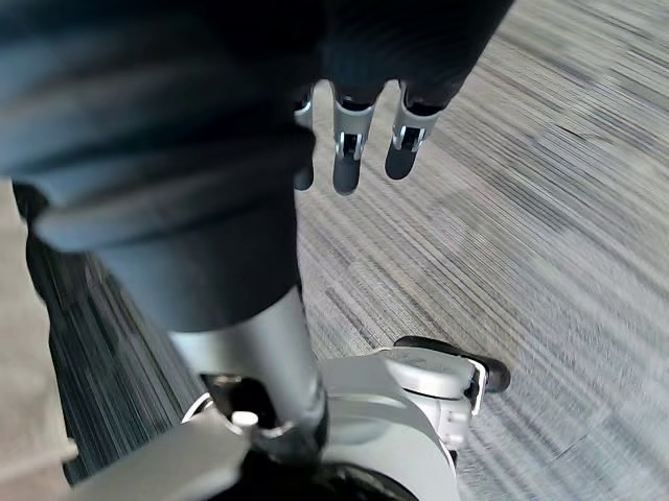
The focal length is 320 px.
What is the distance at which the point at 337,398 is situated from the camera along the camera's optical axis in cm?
12.7

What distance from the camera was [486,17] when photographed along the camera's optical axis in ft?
0.207

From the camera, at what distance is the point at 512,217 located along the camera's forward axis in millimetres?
564

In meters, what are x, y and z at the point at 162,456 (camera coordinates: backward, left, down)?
(-0.087, 0.045, 0.054)

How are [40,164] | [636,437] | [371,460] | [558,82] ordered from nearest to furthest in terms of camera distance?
[40,164]
[371,460]
[636,437]
[558,82]

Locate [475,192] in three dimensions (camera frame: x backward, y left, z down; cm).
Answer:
(-59.2, -28.0, -13.2)

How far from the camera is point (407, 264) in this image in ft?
1.955

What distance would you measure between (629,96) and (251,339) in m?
0.839

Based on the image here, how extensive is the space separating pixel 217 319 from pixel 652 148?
2.586ft

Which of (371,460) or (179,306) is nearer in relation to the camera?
(179,306)

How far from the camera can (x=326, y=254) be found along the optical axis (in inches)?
25.50

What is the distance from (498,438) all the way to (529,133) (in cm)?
55.2

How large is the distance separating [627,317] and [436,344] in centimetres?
29.3

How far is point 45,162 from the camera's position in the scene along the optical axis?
49mm

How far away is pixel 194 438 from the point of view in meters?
0.089

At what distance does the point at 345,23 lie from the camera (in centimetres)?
5.9

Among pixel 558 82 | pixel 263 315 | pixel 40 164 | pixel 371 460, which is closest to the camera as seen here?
pixel 40 164

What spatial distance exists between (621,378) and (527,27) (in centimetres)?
71.4

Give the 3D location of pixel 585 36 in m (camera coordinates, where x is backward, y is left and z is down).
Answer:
(-0.634, -0.534, -0.467)

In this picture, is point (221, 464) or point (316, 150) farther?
point (316, 150)

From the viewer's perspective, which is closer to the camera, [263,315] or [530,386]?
[263,315]

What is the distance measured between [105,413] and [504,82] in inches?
45.65

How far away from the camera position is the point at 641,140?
549mm
